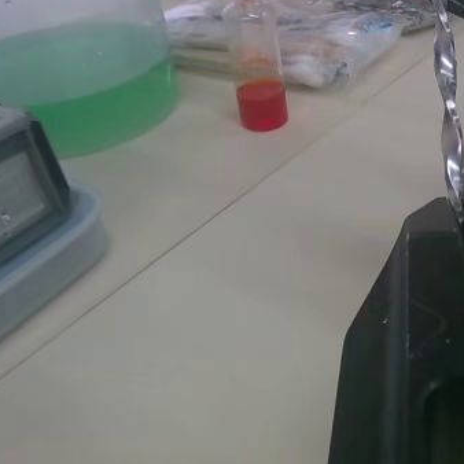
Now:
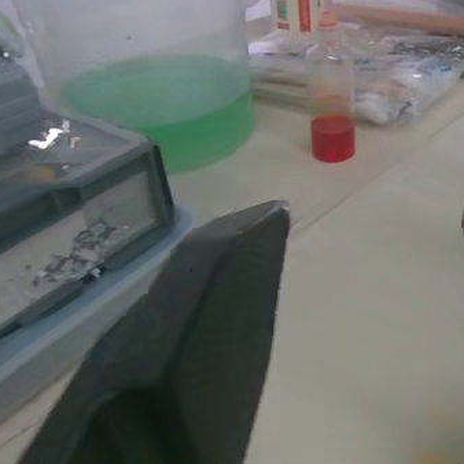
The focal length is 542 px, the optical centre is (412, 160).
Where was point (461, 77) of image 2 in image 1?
[404, 33]
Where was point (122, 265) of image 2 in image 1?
[6, 261]
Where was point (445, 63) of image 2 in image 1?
[385, 20]
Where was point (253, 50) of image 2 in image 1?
[174, 14]
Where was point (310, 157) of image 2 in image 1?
[240, 126]
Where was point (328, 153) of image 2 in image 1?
[258, 121]
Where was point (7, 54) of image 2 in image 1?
out of view
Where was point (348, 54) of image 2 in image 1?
[270, 12]
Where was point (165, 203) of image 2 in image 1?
[56, 188]
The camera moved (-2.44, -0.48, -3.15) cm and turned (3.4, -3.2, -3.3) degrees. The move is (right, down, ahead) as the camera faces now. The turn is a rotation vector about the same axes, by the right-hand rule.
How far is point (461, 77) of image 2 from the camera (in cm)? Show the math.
Same point in image 1: (404, 33)
Lens distortion: small
Corrected for the turn = (404, 33) rotated by (-3.4, 3.2, 3.3) degrees = (441, 67)
Shift in x = 441 - 461 = -20 px
Pixels from centre = 441 - 412 = 29 px
Depth = (focal length * move right - pixels from centre * move ahead) / shift = (542 * (-2.44) - 29 * (-3.15)) / (-20) = (-1322.48 - (-91.35)) / (-20) = -1231.13 / (-20) = 61.6 cm
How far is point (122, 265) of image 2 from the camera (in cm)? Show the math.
Same point in image 1: (6, 261)
Lens distortion: too large to triangulate
Depth: about 29.8 cm
